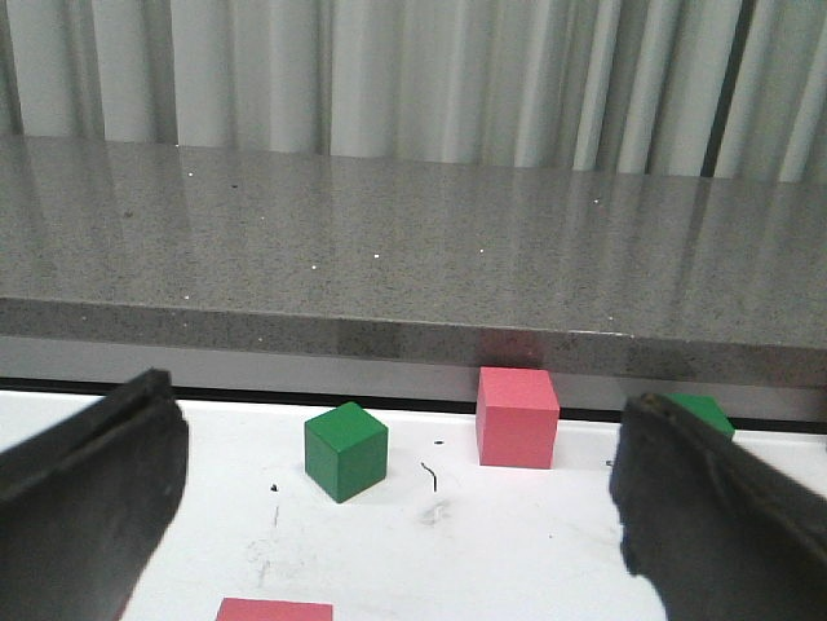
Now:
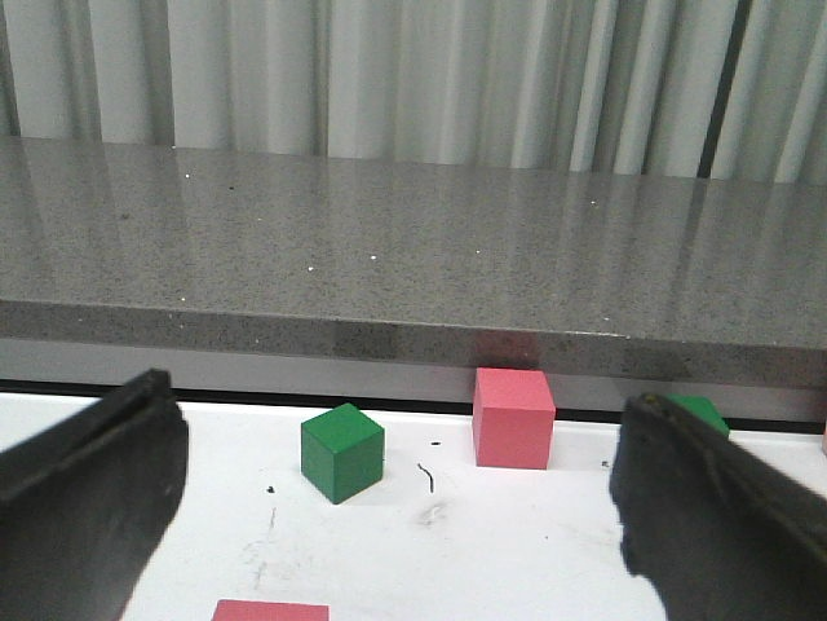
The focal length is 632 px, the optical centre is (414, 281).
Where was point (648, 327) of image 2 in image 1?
[652, 327]
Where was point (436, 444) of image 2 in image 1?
[439, 443]
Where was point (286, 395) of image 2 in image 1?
[289, 393]
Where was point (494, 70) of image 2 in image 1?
[497, 69]
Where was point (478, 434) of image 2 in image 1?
[482, 433]
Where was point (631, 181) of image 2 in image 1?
[634, 180]
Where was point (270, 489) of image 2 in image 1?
[274, 488]
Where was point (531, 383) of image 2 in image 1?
[535, 382]
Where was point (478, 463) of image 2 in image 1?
[482, 462]
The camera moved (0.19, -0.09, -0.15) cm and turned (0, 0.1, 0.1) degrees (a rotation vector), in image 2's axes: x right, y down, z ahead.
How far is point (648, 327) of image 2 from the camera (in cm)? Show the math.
Same point in image 1: (652, 327)
Lens distortion: small
Corrected for the turn = (652, 327) rotated by (0, -0.1, -0.1) degrees = (651, 327)
Parallax in x = 651 - 648 = 3 px, too small to triangulate
Depth by eye: about 57.8 cm
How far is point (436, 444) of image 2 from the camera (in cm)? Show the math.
Same point in image 1: (439, 443)
Lens distortion: small
Corrected for the turn = (439, 443) rotated by (0, -0.1, -0.1) degrees = (438, 443)
Parallax in x = 438 - 436 = 2 px, too small to triangulate
Depth by eye: about 56.0 cm
